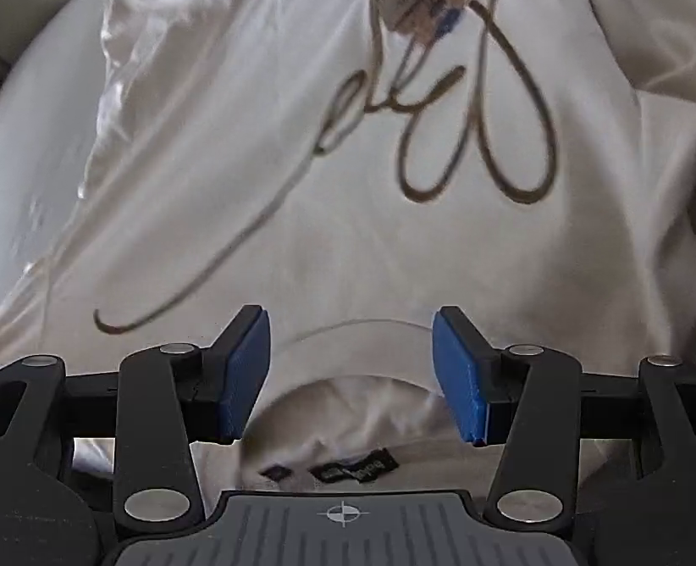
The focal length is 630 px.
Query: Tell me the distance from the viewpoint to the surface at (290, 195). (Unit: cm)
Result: 29.1cm
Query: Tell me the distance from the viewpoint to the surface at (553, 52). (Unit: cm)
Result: 19.9cm
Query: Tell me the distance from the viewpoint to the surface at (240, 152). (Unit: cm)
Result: 33.2cm
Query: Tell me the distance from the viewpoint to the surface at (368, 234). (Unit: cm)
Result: 24.5cm
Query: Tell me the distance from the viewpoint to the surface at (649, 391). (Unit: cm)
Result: 8.2cm
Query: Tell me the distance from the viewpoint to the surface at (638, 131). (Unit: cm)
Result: 17.1cm
